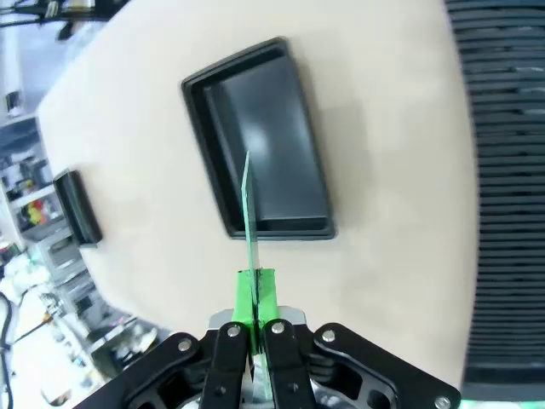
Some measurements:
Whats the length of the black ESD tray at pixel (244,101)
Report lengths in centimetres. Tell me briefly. Roughly 18.9cm at its longest.
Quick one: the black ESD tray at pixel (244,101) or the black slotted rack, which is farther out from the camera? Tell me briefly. The black ESD tray sits farther back.
